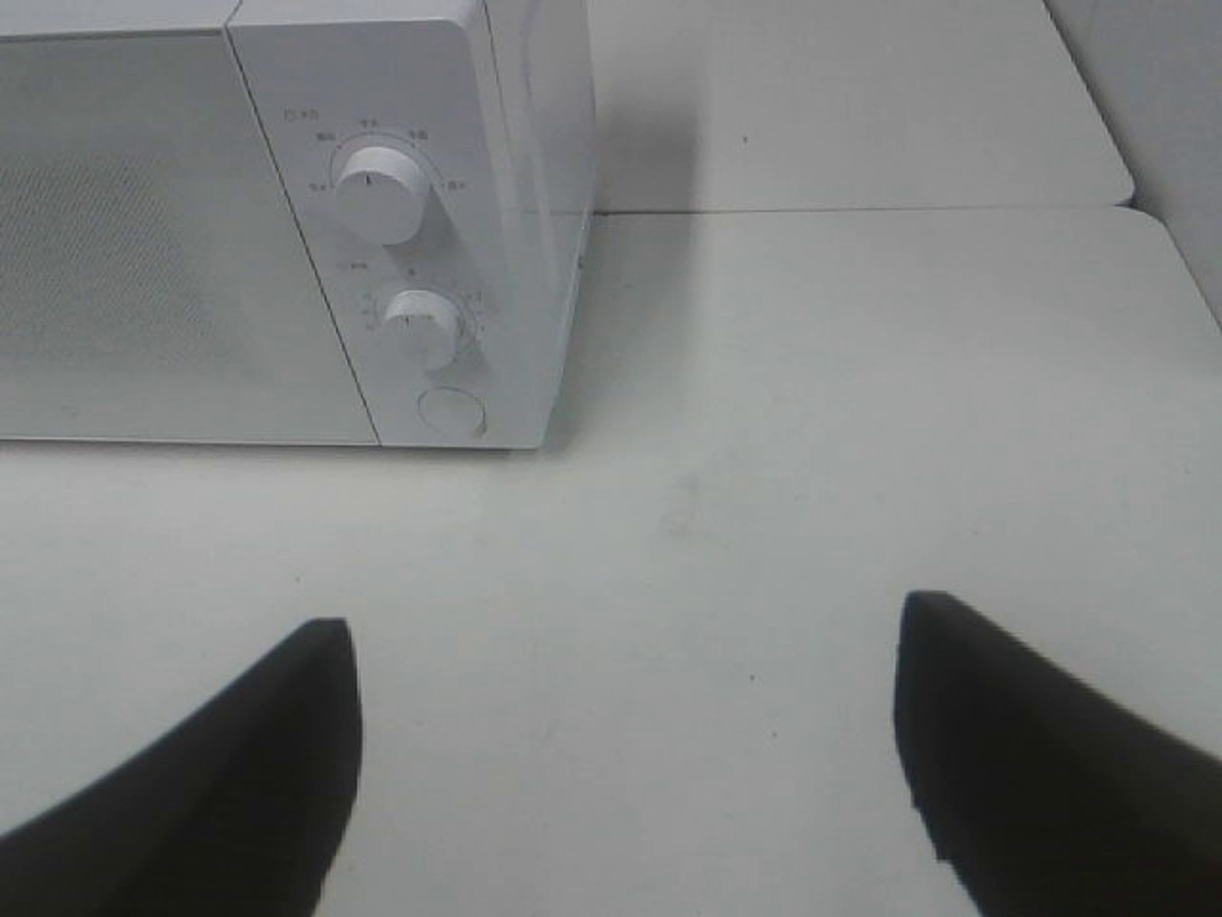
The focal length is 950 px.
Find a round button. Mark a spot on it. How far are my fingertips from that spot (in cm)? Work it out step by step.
Where the fingertips would meet: at (613, 669), depth ≈ 12.0 cm
Round button: at (384, 190), depth ≈ 38.7 cm
Ahead = object depth − fingertip depth = 38.7 − 12.0 = 26.7 cm
Right of the fingertips ≈ -9.2 cm
Down from the fingertips ≈ -12.5 cm
Distance = √(ahead² + right² + down²) = √(26.7² + (-9.2)² + (-12.5)²) = 30.9 cm
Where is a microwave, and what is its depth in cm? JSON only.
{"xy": [294, 220], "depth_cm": 42.4}
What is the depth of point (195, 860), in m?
0.08
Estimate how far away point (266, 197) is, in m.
0.42
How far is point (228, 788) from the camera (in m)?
0.08
